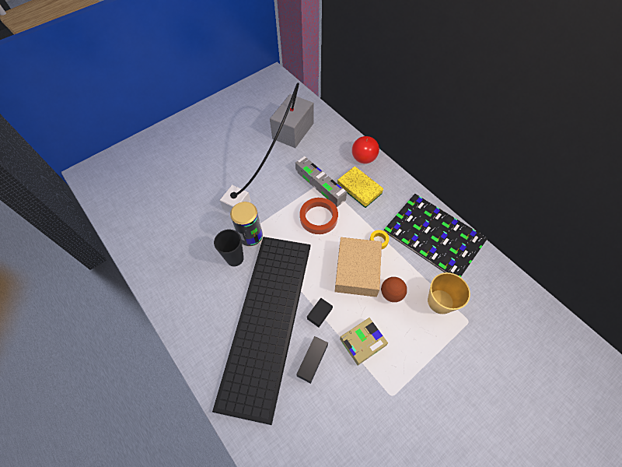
Could you estimate how far the box near (358, 267) is from the camera? [cm]
91.9 centimeters
From where this photo was taken, how far away is pixel (360, 342)? [cm]
85.3 centimeters
Can you tell me whether the block near (312, 359) or the book near (435, 236) is closer to the camera?
The block
What's the distance to pixel (465, 26) from the camera position? [cm]
96.7 centimeters
Is pixel (45, 397) further back in the scene than pixel (564, 384)? Write 1 for yes and 0 for no.
1
What is the depth value of pixel (212, 11)? [cm]
109.5 centimeters
Can you estimate how far the block near (312, 359) is from the book near (435, 236)? [cm]
46.3 centimeters
How far does the camera sit from pixel (359, 279)? [cm]
90.3 centimeters
